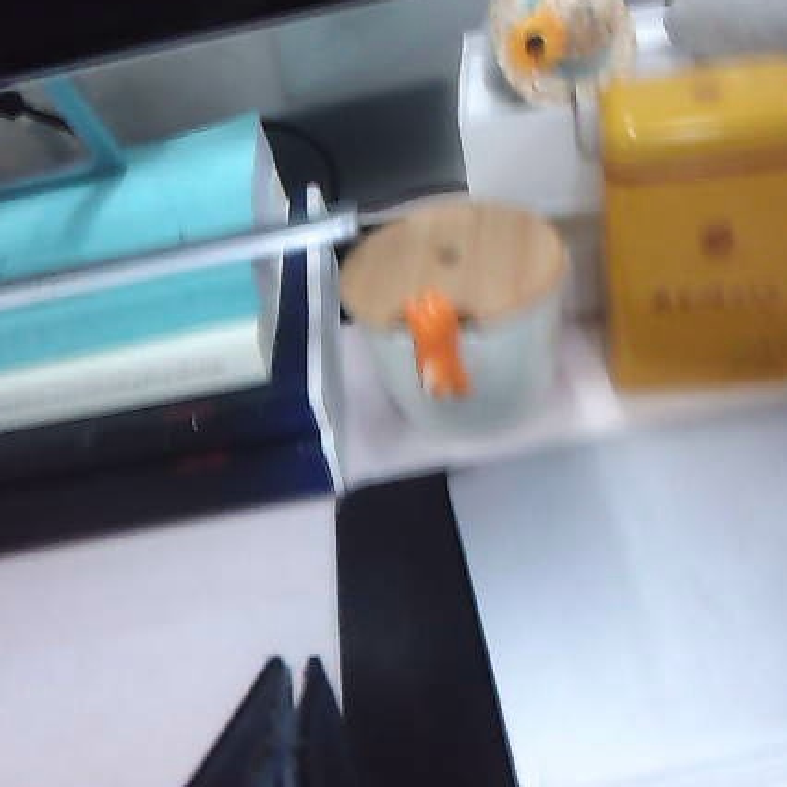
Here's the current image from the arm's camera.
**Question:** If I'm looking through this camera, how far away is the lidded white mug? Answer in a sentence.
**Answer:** From the viewpoint of this photo, the lidded white mug is 33.4 centimeters away.

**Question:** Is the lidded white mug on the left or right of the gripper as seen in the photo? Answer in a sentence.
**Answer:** To line up with the lidded white mug, the gripper must shift right.

